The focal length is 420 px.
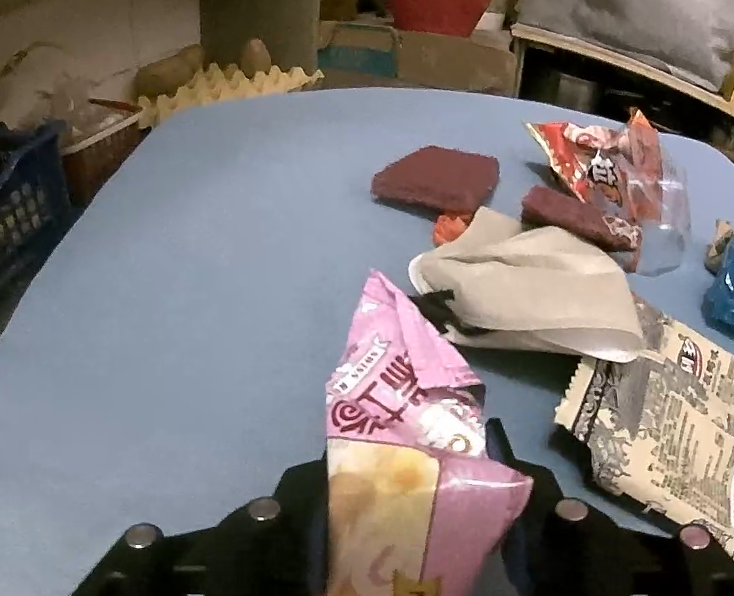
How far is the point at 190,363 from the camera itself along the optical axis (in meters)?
0.163

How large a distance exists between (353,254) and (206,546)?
164 mm

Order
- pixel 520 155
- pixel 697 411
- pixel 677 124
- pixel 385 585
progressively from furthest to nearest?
pixel 677 124
pixel 520 155
pixel 697 411
pixel 385 585

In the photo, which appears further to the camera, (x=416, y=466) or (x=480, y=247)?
(x=480, y=247)

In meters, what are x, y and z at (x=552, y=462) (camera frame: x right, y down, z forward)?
(0.065, 0.058, 0.131)

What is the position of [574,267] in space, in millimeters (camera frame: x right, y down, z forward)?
(76, -12, 142)

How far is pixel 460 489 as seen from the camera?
2.90 inches

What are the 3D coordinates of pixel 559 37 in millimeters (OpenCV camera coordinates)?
(381, -554, 694)

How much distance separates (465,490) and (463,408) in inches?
1.32

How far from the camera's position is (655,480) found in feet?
0.328

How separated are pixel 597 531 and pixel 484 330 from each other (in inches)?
3.39

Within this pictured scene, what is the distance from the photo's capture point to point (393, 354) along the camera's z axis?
0.364 feet

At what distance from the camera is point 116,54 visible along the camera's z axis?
20.91 inches

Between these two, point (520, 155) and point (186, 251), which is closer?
point (186, 251)

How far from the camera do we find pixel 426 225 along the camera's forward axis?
23.4 cm

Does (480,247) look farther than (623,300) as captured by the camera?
Yes

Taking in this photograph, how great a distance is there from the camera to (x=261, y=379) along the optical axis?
0.518ft

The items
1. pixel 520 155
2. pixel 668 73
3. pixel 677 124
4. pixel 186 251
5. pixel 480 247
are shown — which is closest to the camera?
pixel 480 247

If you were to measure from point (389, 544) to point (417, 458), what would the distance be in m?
0.019

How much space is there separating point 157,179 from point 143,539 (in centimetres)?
28.0

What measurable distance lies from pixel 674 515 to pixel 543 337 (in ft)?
0.249

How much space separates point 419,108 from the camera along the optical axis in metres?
0.367

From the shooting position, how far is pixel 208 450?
0.135 m
